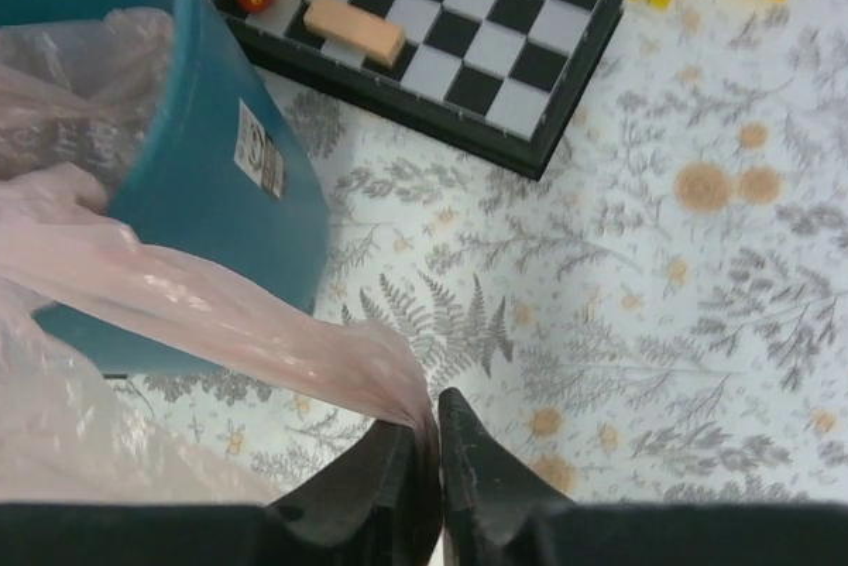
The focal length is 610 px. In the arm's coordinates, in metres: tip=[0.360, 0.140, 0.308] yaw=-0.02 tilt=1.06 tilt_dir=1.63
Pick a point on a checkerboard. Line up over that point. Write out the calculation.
Checkerboard: pixel (486, 78)
Where the gripper would land: (493, 424)
Error right in the image ≈ 0.002 m
Error up in the image ≈ 0.251 m
Image right, in the arm's axes = (cos(yaw), sin(yaw)) = (cos(-0.02), sin(-0.02)) = (1.000, -0.020)
Image up, in the arm's axes = (-sin(yaw), cos(yaw)) = (0.020, 1.000)
Move = error right · image right + error up · image up = 0.002 · (1.000, -0.020) + 0.251 · (0.020, 1.000) = (0.007, 0.251) m
New position = tip + move = (0.360, 0.140) + (0.007, 0.251) = (0.367, 0.391) m
Distance to move = √(0.007² + 0.251²) = 0.251 m
Lined up before moving (within 0.02 m)? 0.251 ≥ 0.02, so no
